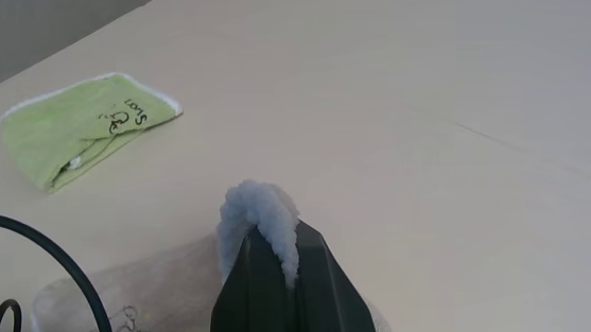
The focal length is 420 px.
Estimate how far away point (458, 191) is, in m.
0.343
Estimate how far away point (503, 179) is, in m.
0.340
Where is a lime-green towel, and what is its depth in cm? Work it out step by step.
Pixel: (56, 133)
Opposite edges: (15, 160), (140, 83)
Span in the image = sqrt((140 - 15)^2 + (160 - 83)^2) = 147 px
True span ≈ 16.3 cm
Distance = focal length * true span / span in the image = 420 * 16.3 / 147 = 46.6 cm
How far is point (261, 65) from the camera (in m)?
0.520
